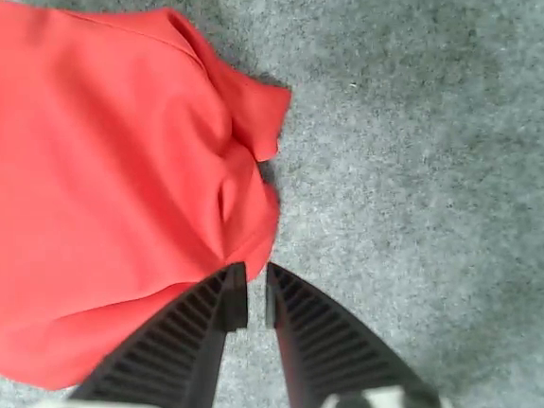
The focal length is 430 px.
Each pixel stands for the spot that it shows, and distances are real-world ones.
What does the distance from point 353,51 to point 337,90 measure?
20mm

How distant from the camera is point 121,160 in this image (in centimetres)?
16.9

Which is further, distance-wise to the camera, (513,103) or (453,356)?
(453,356)

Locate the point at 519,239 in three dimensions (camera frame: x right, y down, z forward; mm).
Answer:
(133, 19, 231)

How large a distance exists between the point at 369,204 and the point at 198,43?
119 millimetres

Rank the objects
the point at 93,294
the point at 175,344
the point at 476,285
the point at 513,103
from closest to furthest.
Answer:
the point at 175,344
the point at 93,294
the point at 513,103
the point at 476,285

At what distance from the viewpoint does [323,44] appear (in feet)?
0.693

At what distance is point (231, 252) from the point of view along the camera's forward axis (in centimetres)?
19.8

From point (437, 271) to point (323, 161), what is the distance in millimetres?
89

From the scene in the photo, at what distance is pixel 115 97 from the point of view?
169mm

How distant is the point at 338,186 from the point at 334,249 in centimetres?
3.6

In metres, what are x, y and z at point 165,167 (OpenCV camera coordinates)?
(-0.044, -0.015, 0.177)

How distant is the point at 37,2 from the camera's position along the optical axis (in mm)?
214

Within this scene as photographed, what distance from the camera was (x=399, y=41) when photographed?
0.209m

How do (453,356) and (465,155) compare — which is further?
(453,356)

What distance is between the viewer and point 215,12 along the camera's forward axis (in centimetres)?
20.9

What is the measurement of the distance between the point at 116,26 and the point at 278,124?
0.082 metres

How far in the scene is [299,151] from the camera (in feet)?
0.739

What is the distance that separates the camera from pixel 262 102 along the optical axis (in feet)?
0.661

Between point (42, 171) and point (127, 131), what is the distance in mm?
37

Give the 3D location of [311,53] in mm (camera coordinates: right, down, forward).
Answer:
(20, -75, 212)

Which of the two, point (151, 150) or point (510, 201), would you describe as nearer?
point (151, 150)

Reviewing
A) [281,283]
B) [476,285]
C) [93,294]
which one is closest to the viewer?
[281,283]
